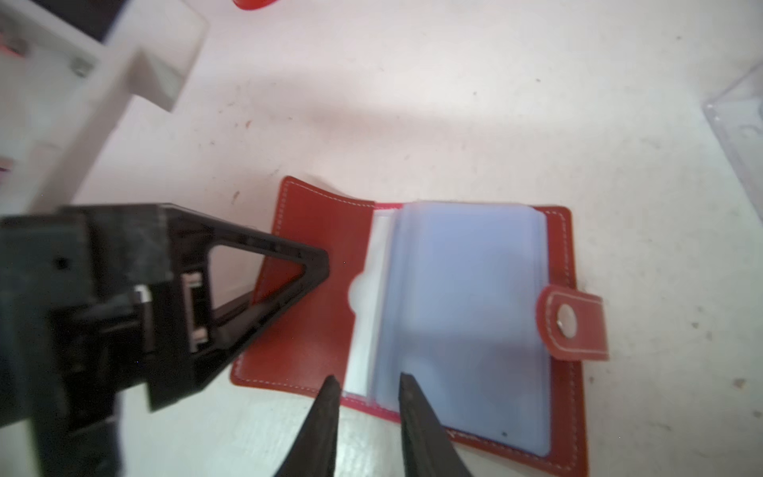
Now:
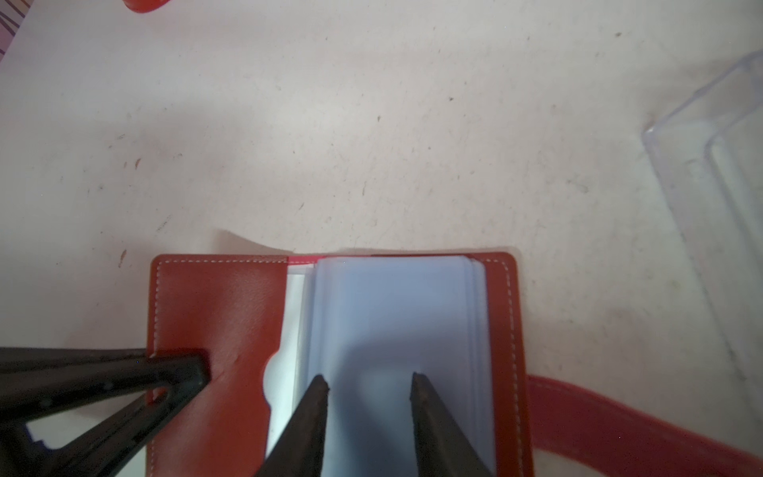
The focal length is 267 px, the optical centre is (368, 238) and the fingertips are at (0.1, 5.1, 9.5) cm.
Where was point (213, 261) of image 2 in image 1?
[321, 194]
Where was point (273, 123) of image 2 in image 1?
[377, 95]
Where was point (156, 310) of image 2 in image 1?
[280, 221]
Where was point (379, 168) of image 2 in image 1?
[476, 130]
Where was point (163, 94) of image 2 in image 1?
[271, 71]
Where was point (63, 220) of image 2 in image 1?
[175, 168]
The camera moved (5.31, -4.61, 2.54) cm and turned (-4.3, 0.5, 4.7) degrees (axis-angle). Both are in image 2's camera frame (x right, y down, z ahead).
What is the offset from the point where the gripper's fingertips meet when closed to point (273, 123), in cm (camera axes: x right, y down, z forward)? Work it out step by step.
Match in image 1: (377, 95)
Lens distortion: small
With the camera's turn undone = (377, 95) rotated by (4.3, -0.5, -4.7) degrees = (362, 68)
Disparity in x = 362 − 273 = 89 px
Pixels from centre = 362 − 368 = -6 px
Depth = (focal length × move right − pixels from centre × move ahead) ÷ disparity = (267 × 5.31 − (-6) × 2.54) ÷ 89 = (1417.77 − (-15.24)) ÷ 89 = 1433.01 ÷ 89 = 16.1 cm
Right of the camera ≈ -5.8 cm
Down from the camera ≈ -6.5 cm
From the fingertips = (right, down, depth) − fingertips = (-5.8, -6.5, 16.1) − (0.1, 5.1, 9.5) = (-5.9, -11.6, 6.6) cm
Would the fingertips close on that exact spot? no
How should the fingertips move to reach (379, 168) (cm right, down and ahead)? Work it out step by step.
Match in image 1: (476, 130)
Lens distortion: small
With the camera's turn undone = (476, 130) rotated by (4.3, -0.5, -4.7) degrees = (467, 98)
Disparity in x = 467 − 379 = 88 px
Pixels from centre = 467 − 368 = 99 px
Depth = (focal length × move right − pixels from centre × move ahead) ÷ disparity = (267 × 5.31 − 99 × 2.54) ÷ 88 = (1417.77 − 251.46) ÷ 88 = 1166.31 ÷ 88 = 13.3 cm
Right of the camera ≈ 0.6 cm
Down from the camera ≈ -3.2 cm
From the fingertips = (right, down, depth) − fingertips = (0.6, -3.2, 13.3) − (0.1, 5.1, 9.5) = (0.5, -8.3, 3.8) cm
Would the fingertips close on that exact spot? no
